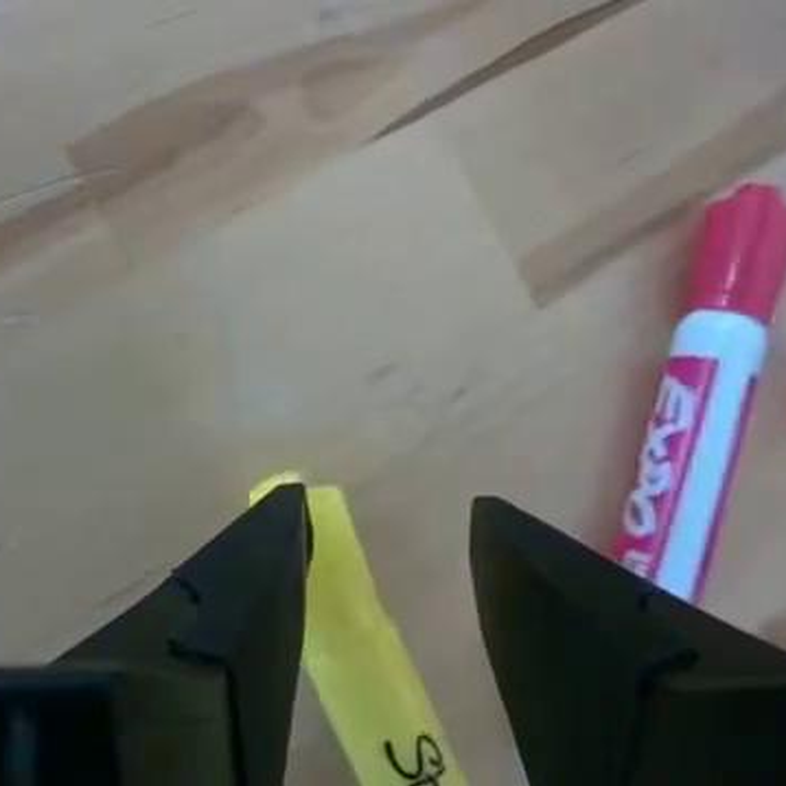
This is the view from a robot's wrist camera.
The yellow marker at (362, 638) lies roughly 2 cm from the fingertips.
